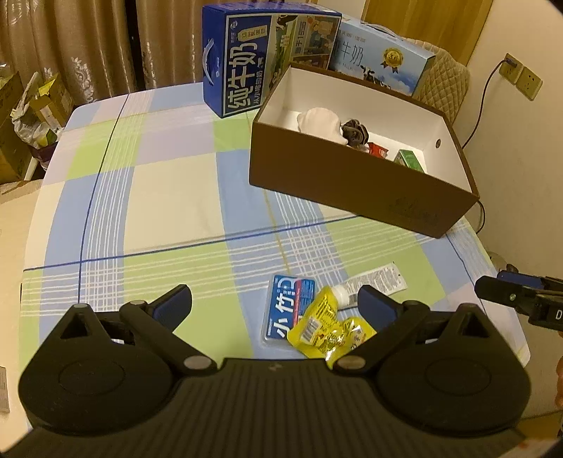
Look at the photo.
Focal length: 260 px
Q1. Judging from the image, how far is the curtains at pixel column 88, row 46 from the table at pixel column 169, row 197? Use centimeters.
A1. 142 cm

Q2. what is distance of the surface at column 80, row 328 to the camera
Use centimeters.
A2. 7 cm

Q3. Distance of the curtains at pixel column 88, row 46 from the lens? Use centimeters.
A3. 93 cm

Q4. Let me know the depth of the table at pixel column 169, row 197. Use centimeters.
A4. 37 cm

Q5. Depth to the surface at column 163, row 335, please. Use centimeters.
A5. 7 cm

